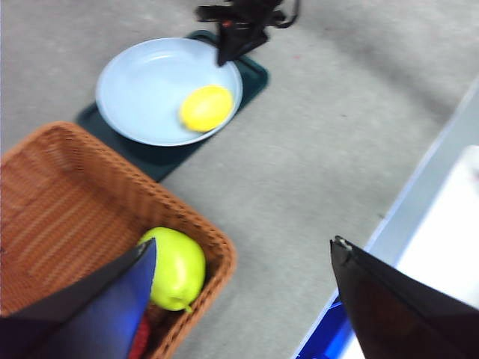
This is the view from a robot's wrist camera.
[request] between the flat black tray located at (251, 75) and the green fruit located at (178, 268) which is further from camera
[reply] The flat black tray.
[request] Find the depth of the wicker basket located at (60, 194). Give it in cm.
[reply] 43.6 cm.
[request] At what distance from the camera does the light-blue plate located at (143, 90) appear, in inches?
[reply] 20.6 in.
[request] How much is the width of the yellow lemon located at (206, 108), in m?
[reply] 0.080 m.
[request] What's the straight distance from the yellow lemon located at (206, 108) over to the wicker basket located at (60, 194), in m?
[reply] 0.218 m.
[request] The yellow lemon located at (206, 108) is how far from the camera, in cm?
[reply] 46.5 cm.
